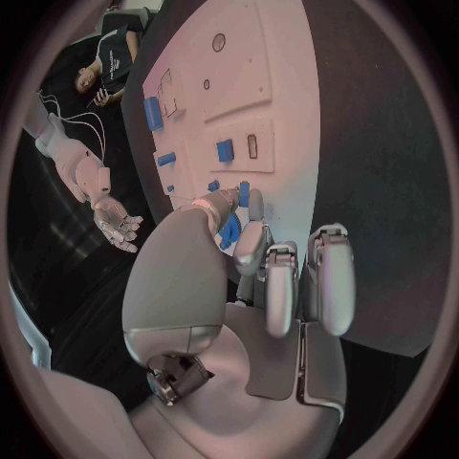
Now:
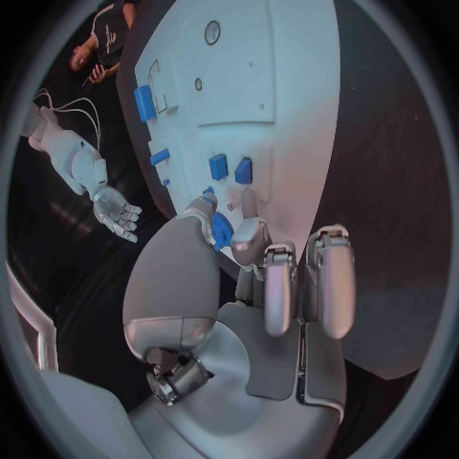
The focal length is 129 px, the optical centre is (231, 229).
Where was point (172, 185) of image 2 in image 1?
[176, 190]
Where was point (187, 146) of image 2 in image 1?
[194, 145]
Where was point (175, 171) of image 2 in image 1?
[180, 174]
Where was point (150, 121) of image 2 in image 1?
[156, 132]
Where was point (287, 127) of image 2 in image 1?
[282, 102]
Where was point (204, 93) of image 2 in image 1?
[211, 90]
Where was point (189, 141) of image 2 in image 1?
[196, 139]
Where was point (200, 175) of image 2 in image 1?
[205, 170]
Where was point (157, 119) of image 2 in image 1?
[164, 127]
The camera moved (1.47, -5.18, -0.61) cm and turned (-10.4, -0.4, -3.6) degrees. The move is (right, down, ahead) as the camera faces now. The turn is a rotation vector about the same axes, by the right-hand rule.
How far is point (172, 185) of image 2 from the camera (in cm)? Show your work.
Match in image 1: (176, 190)
Lens distortion: too large to triangulate
Depth ≈ 28.3 cm
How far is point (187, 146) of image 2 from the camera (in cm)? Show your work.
Match in image 1: (194, 145)
Lens distortion: too large to triangulate
Depth ≈ 19.1 cm
